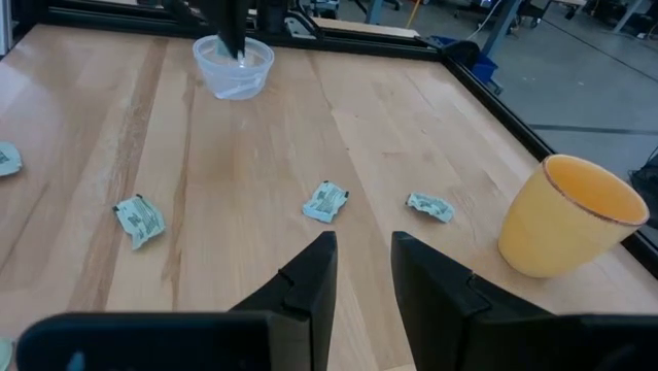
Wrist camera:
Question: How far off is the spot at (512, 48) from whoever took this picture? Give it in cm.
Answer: approximately 386.3 cm

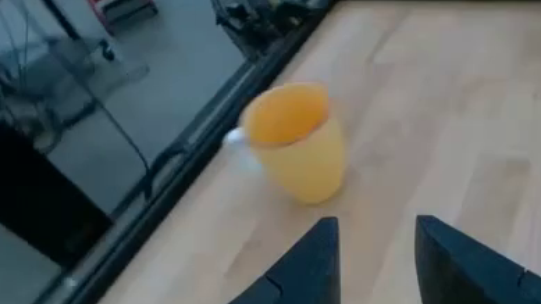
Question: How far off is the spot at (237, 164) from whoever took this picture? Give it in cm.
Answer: approximately 54.4 cm

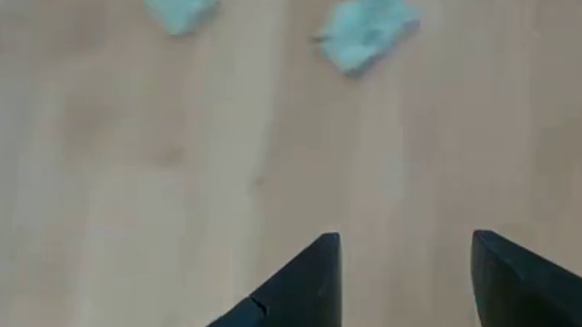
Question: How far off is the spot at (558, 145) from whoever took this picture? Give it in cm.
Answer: approximately 23.0 cm

